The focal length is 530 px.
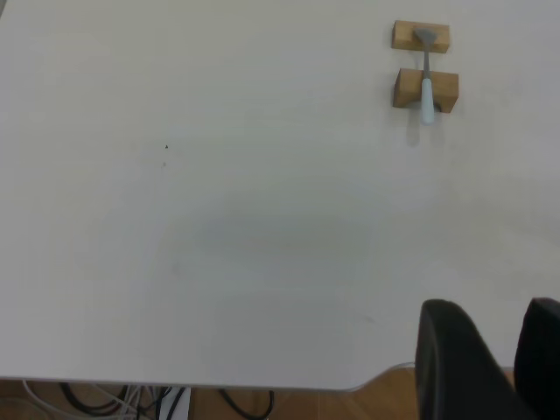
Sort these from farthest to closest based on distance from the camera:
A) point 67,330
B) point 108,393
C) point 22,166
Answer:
point 108,393 > point 22,166 > point 67,330

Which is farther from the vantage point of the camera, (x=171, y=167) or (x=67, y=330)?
(x=171, y=167)

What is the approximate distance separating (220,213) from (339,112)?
0.735 feet

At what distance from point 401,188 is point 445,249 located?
0.098 m

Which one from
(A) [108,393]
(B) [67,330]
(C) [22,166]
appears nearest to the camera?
(B) [67,330]

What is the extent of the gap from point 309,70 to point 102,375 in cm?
49.1

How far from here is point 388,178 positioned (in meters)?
0.706

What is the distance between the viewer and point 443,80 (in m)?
0.721

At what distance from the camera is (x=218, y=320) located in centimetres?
62.2

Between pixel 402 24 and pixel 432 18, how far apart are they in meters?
0.058

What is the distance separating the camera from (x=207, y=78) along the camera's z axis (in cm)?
77.3

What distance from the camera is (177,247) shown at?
661mm

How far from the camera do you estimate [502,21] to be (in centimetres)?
82.4

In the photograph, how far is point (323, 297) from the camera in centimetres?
63.5

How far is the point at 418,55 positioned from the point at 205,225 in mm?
407

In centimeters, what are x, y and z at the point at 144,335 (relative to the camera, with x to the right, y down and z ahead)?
(-16.1, 13.6, 61.4)

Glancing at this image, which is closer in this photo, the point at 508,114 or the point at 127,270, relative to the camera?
the point at 127,270

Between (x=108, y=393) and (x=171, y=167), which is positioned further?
(x=108, y=393)

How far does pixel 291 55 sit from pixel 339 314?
393mm

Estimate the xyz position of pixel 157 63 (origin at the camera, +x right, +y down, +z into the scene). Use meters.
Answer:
(-0.185, -0.223, 0.783)

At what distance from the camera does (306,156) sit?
28.29 inches

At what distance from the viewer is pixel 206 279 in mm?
643

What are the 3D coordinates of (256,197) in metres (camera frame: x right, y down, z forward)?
(-0.037, -0.025, 0.692)
